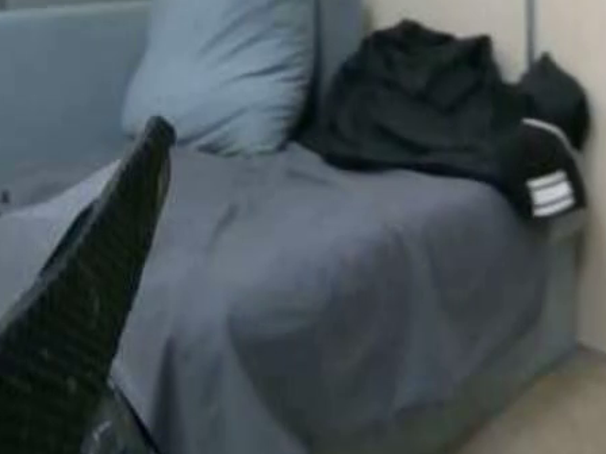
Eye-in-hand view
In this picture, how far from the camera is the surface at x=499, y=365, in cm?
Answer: 99.3cm
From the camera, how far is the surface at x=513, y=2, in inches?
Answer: 44.5in
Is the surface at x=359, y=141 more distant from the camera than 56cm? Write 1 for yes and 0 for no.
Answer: 1
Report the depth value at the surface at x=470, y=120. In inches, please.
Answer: 41.3in
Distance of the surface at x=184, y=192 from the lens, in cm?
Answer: 105.7cm
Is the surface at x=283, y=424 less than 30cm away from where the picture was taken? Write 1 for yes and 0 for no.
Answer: 0
